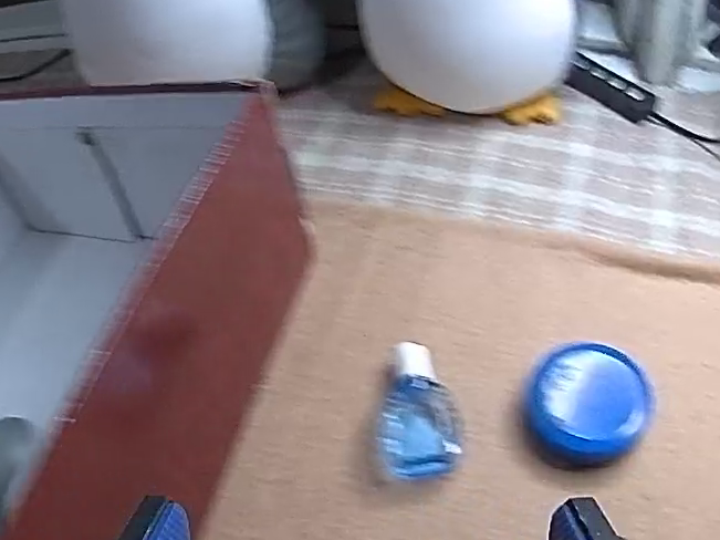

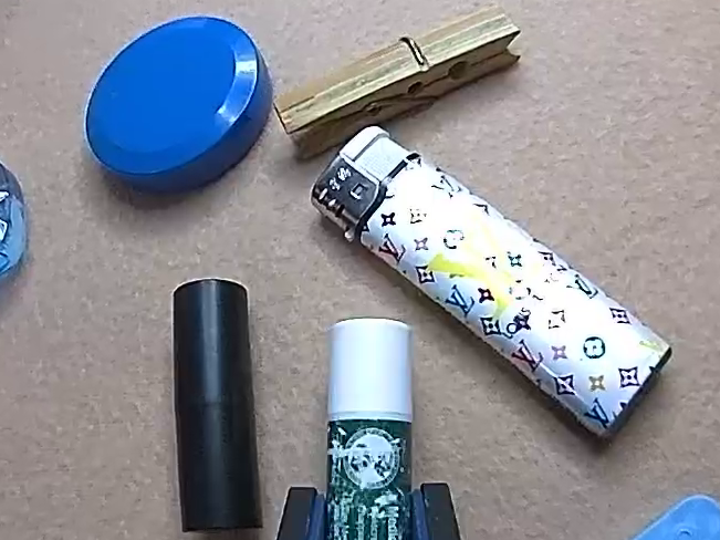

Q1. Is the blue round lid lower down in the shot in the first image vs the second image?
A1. Yes

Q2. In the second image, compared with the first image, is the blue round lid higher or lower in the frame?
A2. Higher

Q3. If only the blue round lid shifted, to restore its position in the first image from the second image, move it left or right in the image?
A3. Right

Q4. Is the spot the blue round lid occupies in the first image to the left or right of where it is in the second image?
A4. Right

